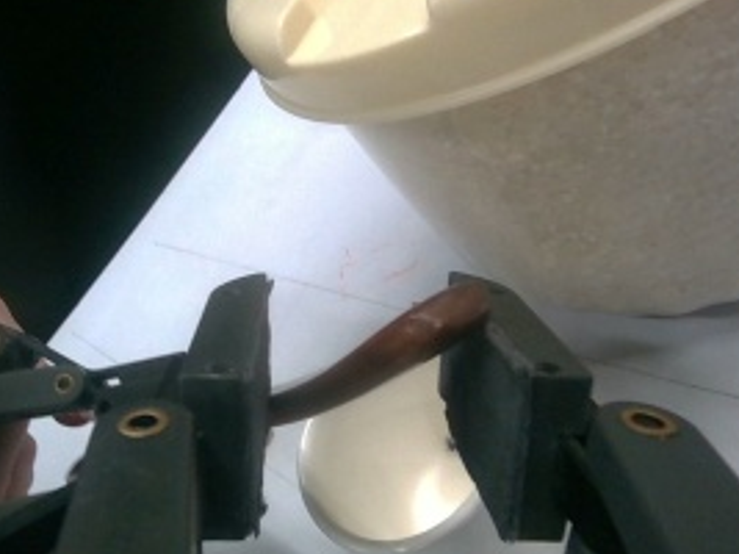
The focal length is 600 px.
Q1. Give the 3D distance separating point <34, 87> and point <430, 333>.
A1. Approximately 1101 millimeters.

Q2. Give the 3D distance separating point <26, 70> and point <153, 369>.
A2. Approximately 1026 millimeters.

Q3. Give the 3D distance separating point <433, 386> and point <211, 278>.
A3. Approximately 238 millimeters.

